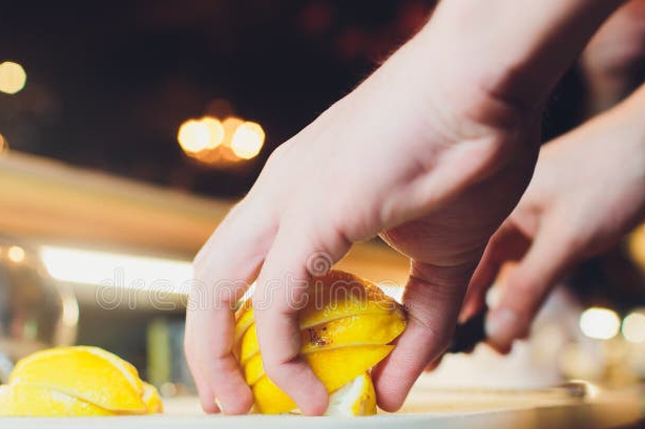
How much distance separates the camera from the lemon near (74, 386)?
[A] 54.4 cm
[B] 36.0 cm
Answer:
[A] 54.4 cm
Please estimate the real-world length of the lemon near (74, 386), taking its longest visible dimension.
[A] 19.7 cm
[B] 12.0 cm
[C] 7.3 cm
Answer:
[C] 7.3 cm
